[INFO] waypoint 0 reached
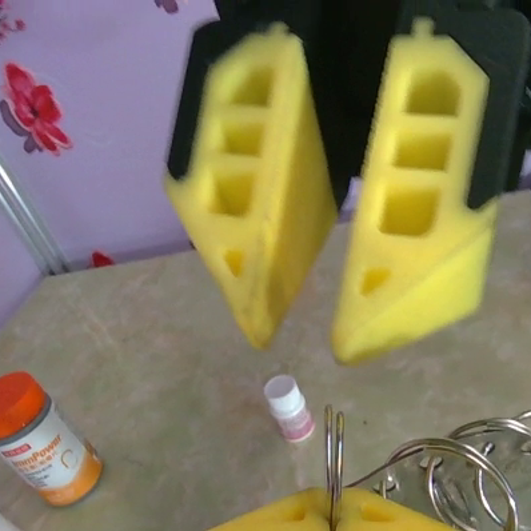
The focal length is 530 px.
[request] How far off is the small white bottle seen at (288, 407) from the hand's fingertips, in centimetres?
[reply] 30.6 cm
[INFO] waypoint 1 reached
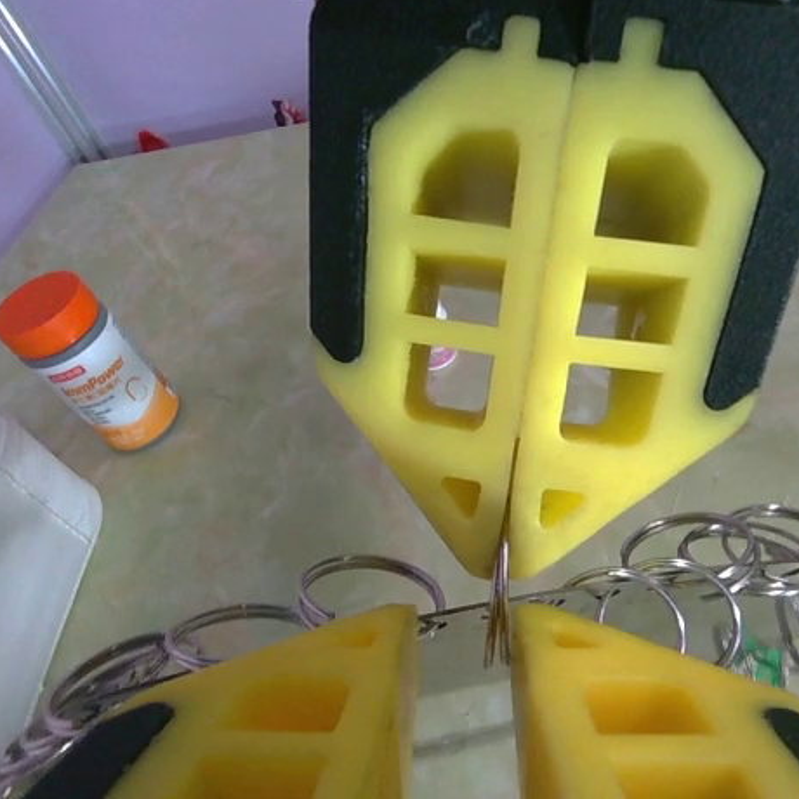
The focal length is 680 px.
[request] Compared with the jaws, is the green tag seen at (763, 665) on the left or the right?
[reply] right
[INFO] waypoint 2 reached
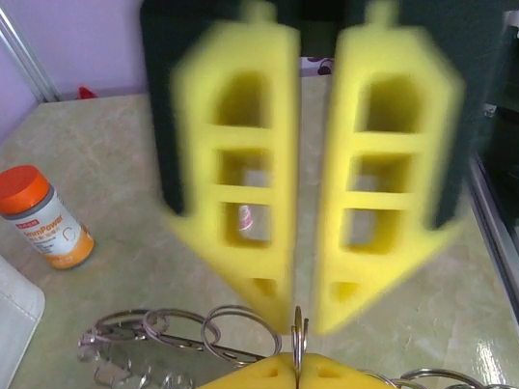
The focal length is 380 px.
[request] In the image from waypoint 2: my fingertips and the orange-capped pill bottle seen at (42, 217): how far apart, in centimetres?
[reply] 36.7 cm
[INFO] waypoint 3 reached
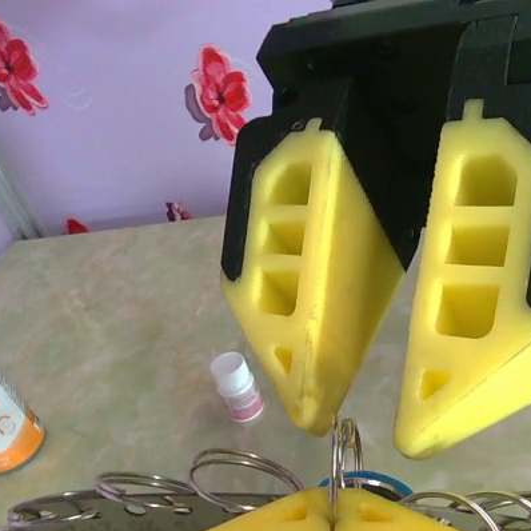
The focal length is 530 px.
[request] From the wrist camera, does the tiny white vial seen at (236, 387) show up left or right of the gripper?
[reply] left
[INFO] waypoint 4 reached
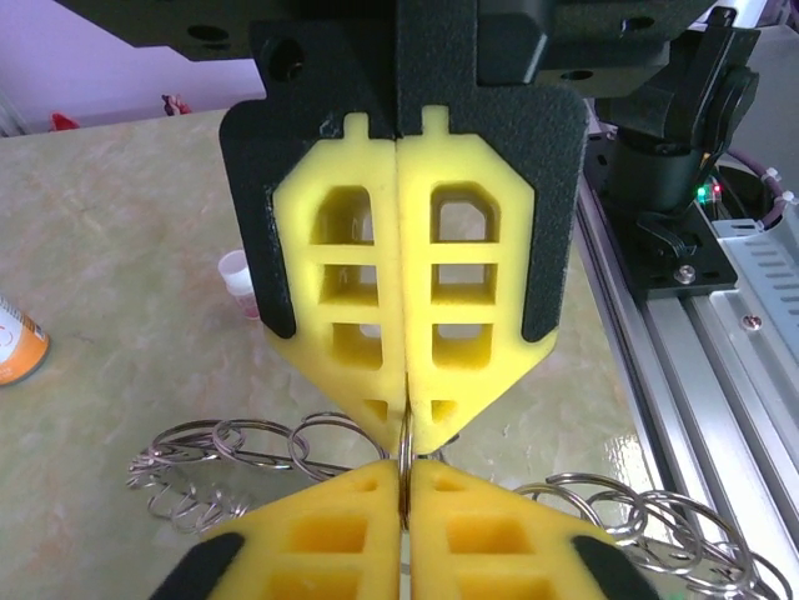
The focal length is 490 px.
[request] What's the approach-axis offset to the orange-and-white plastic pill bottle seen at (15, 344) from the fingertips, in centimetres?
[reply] 22.2 cm
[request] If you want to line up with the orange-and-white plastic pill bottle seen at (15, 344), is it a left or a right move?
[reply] left
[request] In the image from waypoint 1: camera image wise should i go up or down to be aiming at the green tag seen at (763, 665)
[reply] down
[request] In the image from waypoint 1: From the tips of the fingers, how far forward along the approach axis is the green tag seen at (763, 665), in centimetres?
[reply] 11.2 cm
